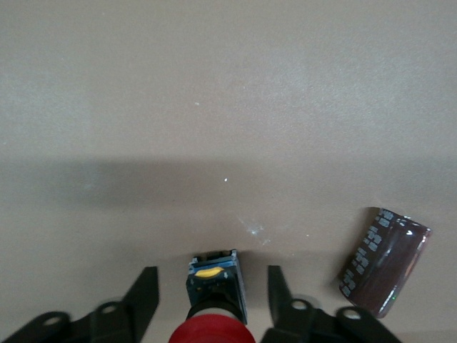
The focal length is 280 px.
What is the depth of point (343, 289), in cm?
17.7
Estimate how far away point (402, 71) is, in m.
0.170
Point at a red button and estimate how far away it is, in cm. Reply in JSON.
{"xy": [211, 330], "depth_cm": 10.7}
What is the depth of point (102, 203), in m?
0.176
